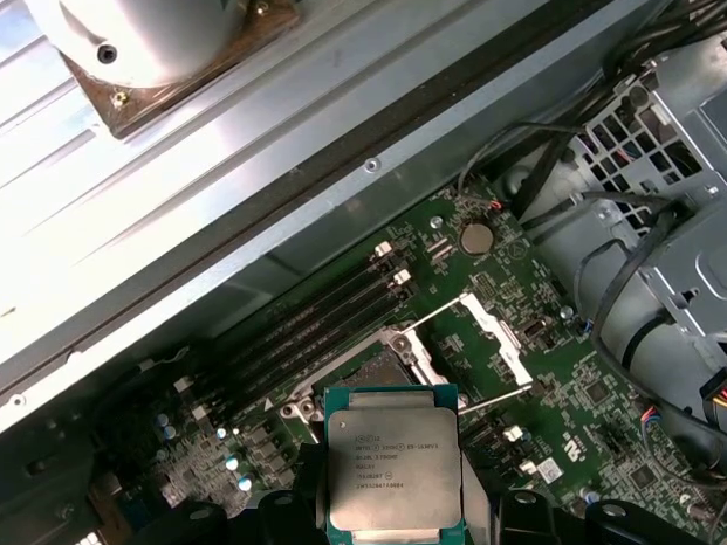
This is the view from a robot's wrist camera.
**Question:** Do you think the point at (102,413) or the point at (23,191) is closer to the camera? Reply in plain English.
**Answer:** The nearer one is the point at (102,413).

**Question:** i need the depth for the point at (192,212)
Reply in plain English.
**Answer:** That's 0.317 meters.

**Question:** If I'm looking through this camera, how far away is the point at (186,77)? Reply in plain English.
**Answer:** 0.316 meters.

